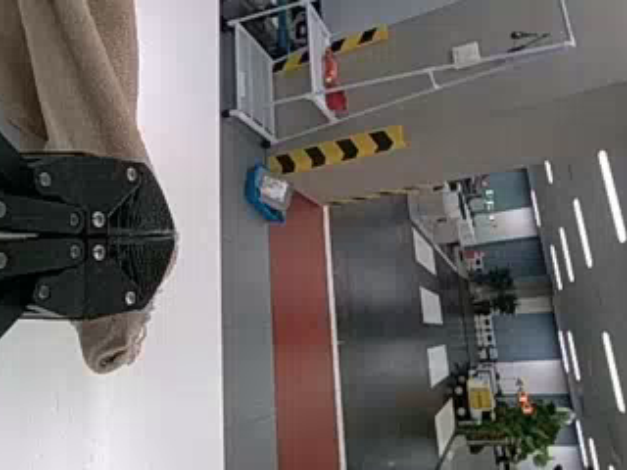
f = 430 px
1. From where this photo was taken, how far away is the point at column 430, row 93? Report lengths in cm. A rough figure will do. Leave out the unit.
209
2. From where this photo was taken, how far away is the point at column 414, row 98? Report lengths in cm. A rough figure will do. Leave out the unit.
212
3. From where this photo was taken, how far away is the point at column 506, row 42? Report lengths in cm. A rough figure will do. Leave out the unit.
203
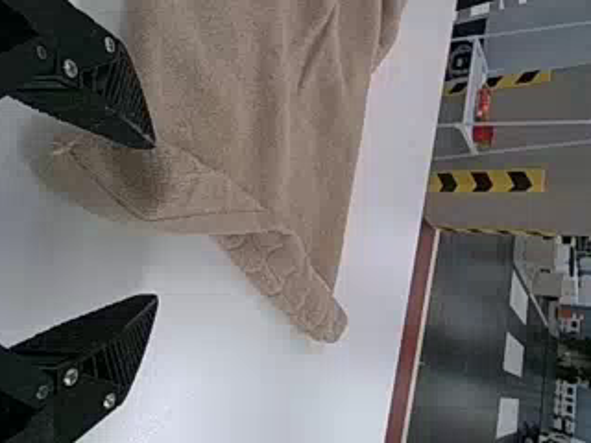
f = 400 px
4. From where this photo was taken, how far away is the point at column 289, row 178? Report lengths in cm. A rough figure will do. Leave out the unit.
34
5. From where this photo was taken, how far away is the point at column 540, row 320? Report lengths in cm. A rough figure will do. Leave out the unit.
964
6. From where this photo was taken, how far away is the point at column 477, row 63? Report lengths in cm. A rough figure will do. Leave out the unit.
210
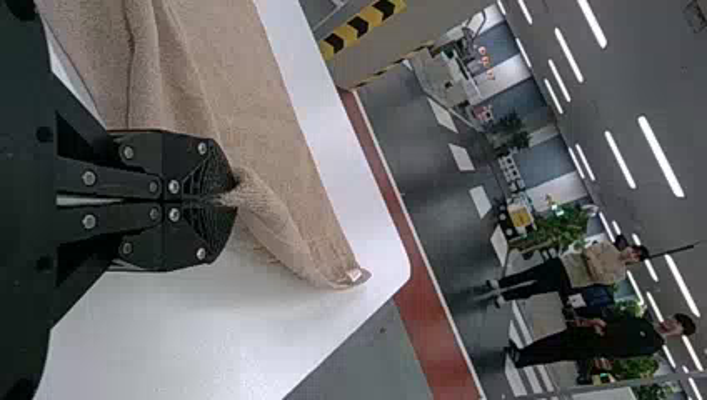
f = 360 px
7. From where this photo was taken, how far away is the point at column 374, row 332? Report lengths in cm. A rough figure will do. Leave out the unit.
195
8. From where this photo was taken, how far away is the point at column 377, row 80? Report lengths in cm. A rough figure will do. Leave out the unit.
415
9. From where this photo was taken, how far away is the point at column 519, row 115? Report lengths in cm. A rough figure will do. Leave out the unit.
1370
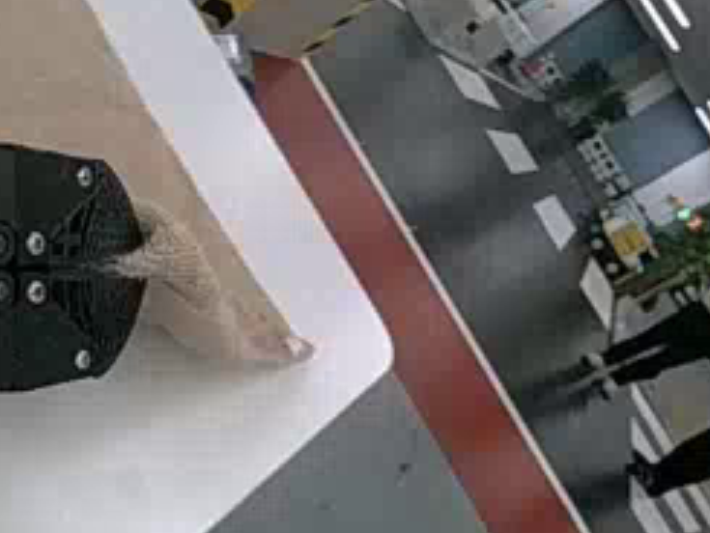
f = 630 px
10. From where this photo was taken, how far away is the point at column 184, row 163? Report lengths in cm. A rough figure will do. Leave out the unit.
46
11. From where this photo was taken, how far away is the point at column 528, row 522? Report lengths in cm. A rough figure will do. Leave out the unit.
259
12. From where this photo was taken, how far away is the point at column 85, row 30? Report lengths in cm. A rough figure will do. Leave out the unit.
43
